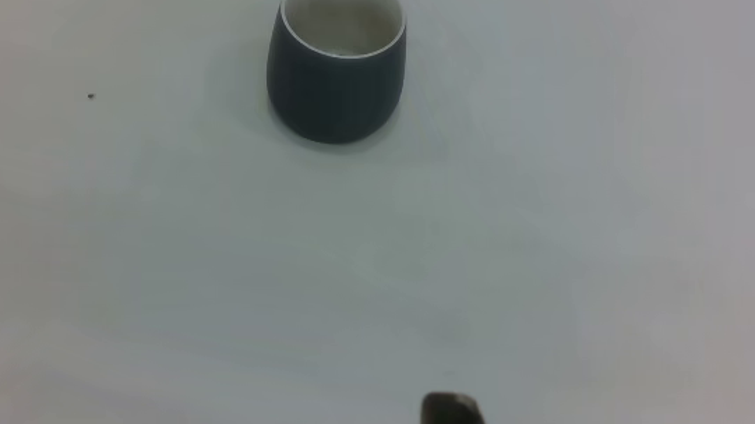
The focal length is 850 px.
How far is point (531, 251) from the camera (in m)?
0.556
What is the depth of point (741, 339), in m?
0.531
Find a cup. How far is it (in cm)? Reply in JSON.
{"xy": [337, 63], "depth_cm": 51.9}
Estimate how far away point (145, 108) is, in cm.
59.9
